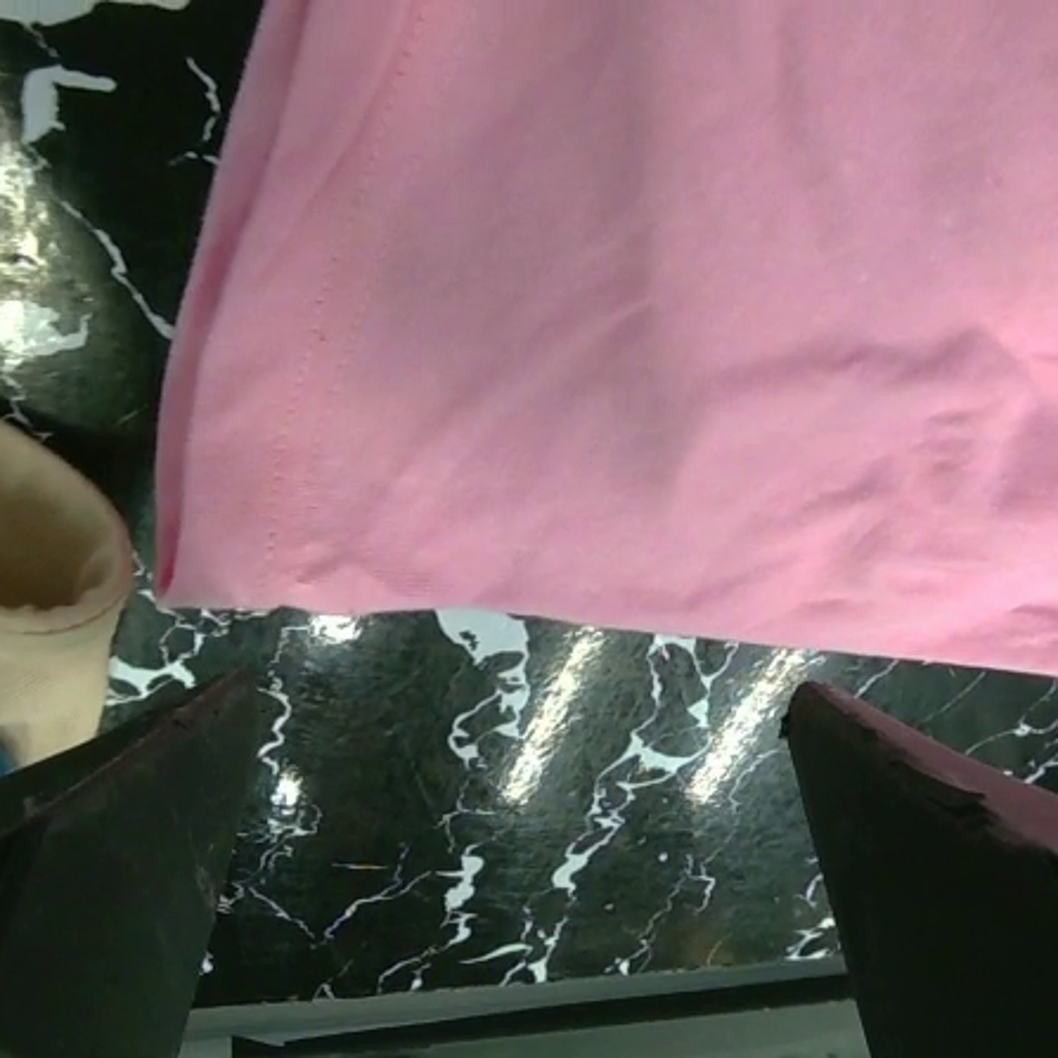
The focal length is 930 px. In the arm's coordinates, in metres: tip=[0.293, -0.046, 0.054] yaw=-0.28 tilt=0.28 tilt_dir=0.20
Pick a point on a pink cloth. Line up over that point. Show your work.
Pink cloth: pixel (848, 325)
Spot straight below the gripper: (475, 535)
Offset right in the picture ≈ 0.071 m
Offset up in the picture ≈ 0.037 m
Picture right, in the arm's axes = (cos(yaw), sin(yaw)) = (cos(-0.28), sin(-0.28)) = (0.961, -0.276)
Picture up, in the arm's axes = (-sin(yaw), cos(yaw)) = (0.276, 0.961)
Move = offset right × picture right + offset up × picture up = 0.071 × (0.961, -0.276) + 0.037 × (0.276, 0.961) = (0.078, 0.016) m
New position = tip + move = (0.293, -0.046) + (0.078, 0.016) = (0.371, -0.030) m
Distance to move = √(0.078² + 0.016²) = 0.080 m
Lined up before moving (within 0.02 m)? 0.080 ≥ 0.02, so no
